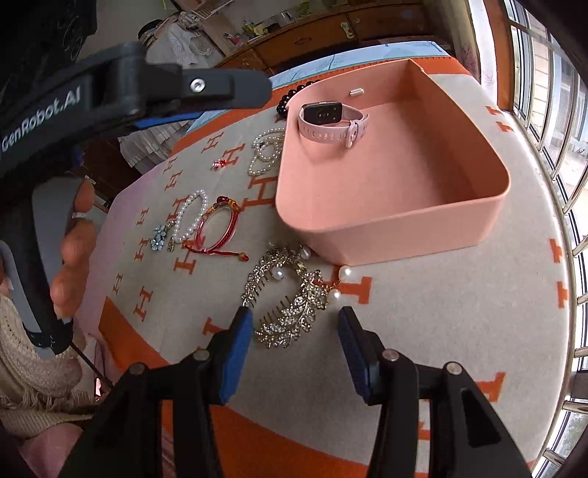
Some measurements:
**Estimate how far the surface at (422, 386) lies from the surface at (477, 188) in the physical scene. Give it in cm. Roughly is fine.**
12 cm.

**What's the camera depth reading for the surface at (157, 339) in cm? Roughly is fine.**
21 cm.

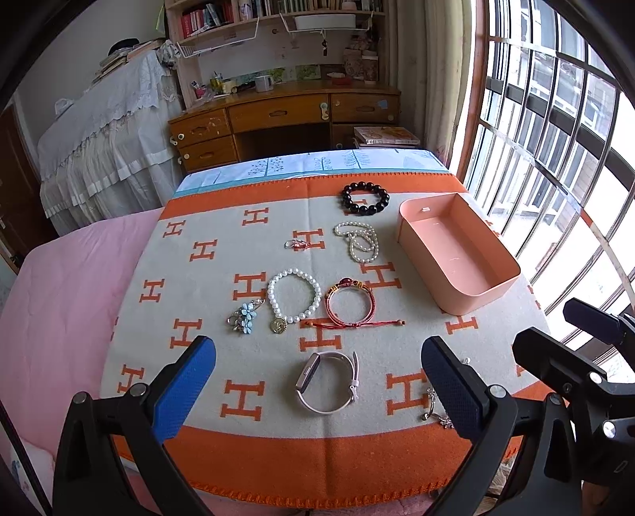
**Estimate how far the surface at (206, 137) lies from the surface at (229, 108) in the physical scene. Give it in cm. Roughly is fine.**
21 cm.

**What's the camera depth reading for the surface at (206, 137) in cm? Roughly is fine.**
104 cm.

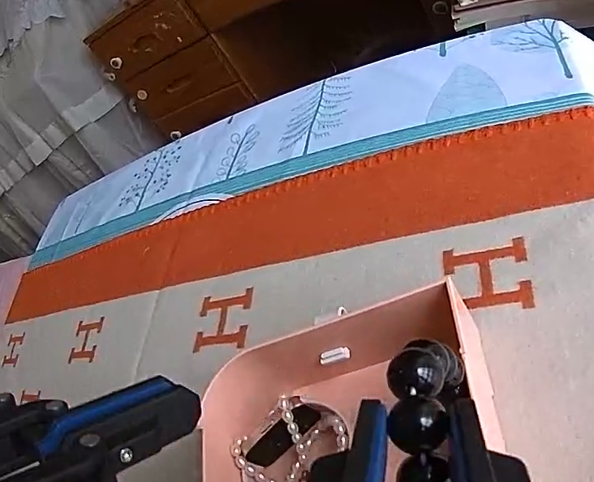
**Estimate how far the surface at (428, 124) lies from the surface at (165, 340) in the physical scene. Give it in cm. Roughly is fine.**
25 cm.

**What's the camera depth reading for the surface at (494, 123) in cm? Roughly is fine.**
31 cm.

